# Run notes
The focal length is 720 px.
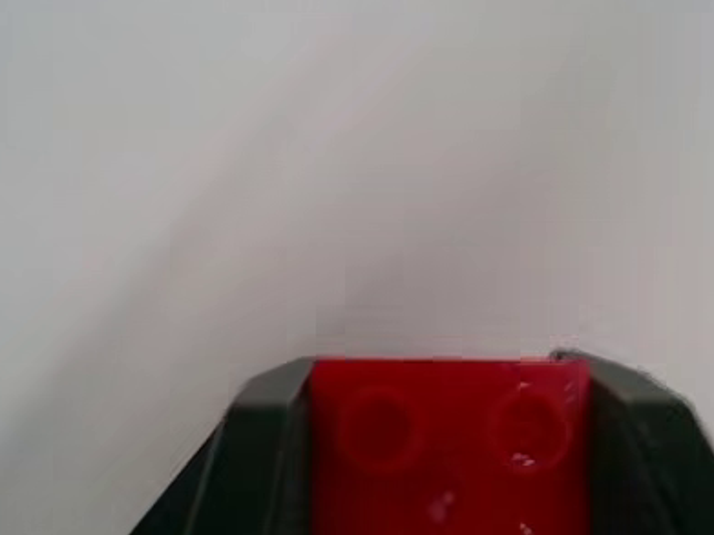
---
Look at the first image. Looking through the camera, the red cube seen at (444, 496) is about 0.08 meters away.
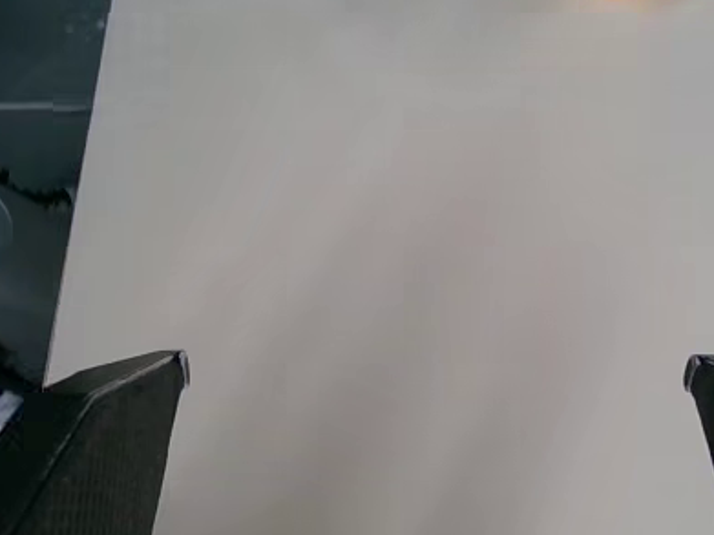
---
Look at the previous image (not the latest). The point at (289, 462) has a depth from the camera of 0.07 meters.
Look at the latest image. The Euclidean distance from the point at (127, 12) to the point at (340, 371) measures 0.22 meters.
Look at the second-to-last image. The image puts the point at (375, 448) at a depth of 0.08 meters.
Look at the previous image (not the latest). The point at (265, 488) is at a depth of 0.06 meters.
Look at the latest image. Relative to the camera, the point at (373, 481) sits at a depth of 0.22 meters.
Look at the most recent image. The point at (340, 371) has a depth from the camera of 0.24 meters.
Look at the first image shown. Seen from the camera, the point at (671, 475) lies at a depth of 0.06 meters.
